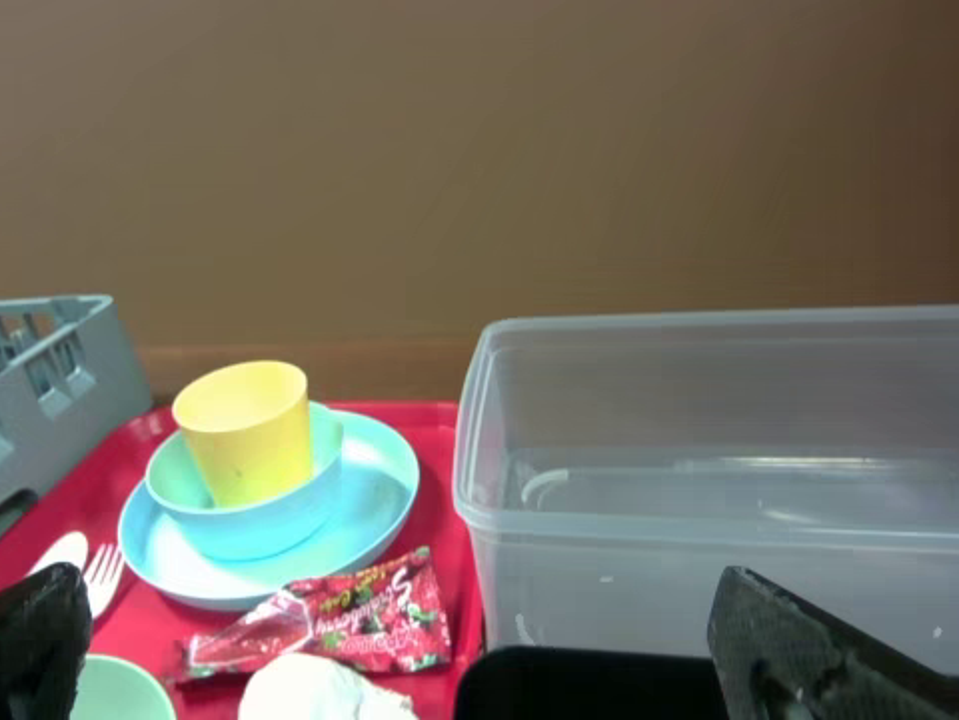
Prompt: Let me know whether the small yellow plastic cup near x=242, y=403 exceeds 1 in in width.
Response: Yes

